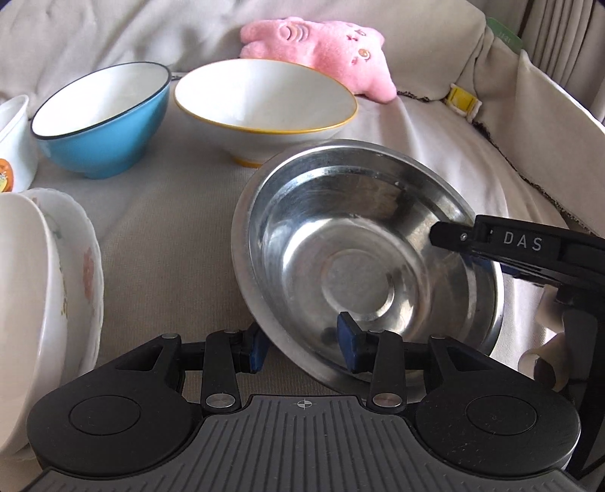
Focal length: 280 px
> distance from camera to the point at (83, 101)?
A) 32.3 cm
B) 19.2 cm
B) 19.2 cm
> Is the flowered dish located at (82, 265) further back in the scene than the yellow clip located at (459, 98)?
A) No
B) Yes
A) No
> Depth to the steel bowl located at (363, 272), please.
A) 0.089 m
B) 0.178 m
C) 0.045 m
B) 0.178 m
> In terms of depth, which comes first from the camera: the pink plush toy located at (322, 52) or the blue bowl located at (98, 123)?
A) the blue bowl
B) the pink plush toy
A) the blue bowl
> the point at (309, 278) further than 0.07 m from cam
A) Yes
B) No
A) Yes
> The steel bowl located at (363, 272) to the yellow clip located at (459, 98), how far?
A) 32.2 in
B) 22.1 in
B) 22.1 in
